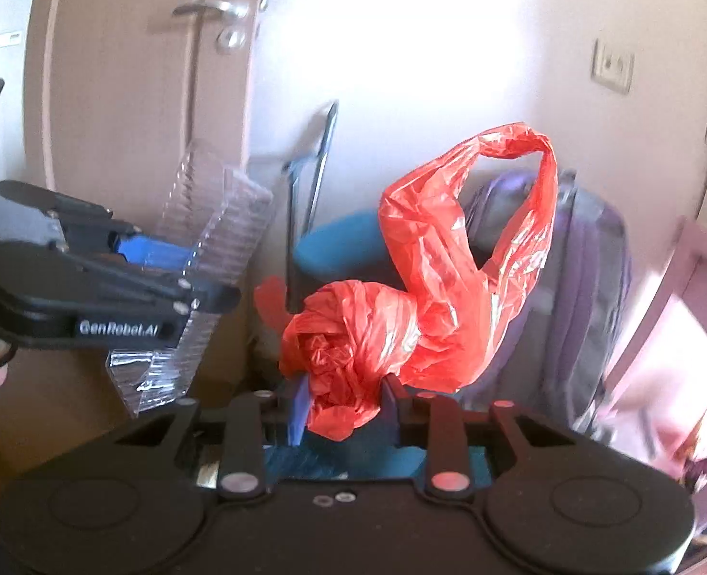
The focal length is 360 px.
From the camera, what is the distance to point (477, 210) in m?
0.57

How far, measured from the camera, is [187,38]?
1.750 feet

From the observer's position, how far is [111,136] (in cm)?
65.0

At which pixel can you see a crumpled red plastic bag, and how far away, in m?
[402, 305], 0.143 m

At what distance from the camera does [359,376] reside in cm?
13.6

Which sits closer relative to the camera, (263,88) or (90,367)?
(263,88)

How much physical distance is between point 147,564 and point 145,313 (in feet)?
0.35

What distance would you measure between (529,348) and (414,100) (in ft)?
1.60

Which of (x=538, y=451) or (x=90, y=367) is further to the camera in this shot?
(x=90, y=367)

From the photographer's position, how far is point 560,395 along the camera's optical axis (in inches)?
19.12

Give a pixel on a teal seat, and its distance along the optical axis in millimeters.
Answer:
[339,247], 464 millimeters

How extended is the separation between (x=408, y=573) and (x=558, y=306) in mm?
572

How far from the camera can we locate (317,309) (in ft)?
0.48

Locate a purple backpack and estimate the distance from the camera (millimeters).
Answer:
(574, 276), 497 millimeters

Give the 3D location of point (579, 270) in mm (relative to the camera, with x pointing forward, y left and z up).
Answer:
(494, -364, 29)

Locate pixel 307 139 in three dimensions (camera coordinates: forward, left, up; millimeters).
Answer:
(708, 96, 313)

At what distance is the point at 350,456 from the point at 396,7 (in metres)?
0.75

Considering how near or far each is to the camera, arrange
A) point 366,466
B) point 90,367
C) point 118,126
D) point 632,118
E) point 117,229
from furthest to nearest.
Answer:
1. point 90,367
2. point 118,126
3. point 632,118
4. point 366,466
5. point 117,229

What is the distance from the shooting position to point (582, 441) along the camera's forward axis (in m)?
0.06

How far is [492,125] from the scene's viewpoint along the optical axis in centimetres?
57.6
